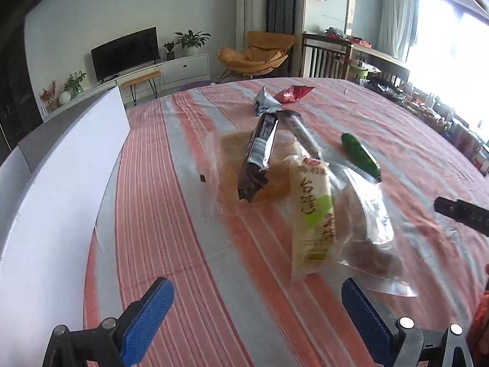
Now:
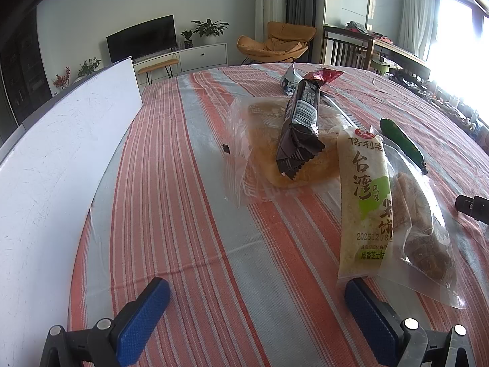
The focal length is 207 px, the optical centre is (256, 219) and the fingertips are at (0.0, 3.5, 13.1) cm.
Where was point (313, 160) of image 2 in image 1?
[267, 186]
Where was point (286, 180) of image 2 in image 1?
[246, 202]
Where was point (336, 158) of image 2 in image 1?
[289, 182]
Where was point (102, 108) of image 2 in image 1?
[97, 140]
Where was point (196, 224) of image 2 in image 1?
[182, 236]
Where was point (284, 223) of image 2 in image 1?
[249, 233]
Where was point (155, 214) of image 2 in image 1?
[150, 229]
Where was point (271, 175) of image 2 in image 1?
[237, 198]
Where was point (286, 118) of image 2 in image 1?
[246, 154]
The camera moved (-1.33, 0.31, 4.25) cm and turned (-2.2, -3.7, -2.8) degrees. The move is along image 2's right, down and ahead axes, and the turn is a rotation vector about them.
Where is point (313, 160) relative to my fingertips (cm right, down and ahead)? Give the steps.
Match in image 1: (267, 186)
Lens distortion: too large to triangulate
Estimated depth ≈ 13.6 cm
Right of the camera ≈ 4.0 cm
Down from the camera ≈ -4.2 cm
From the fingertips = (right, down, depth) - fingertips = (4.0, -4.2, 13.6) - (0.0, 3.5, 13.1) = (4.0, -7.7, 0.5) cm
Between the fingers? no
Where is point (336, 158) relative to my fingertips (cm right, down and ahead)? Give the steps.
Match in image 1: (289, 182)
Lens distortion: too large to triangulate
Estimated depth ≈ 13.8 cm
Right of the camera ≈ 5.9 cm
Down from the camera ≈ -4.5 cm
From the fingertips = (right, down, depth) - fingertips = (5.9, -4.5, 13.8) - (0.0, 3.5, 13.1) = (5.9, -8.0, 0.7) cm
Between the fingers? no
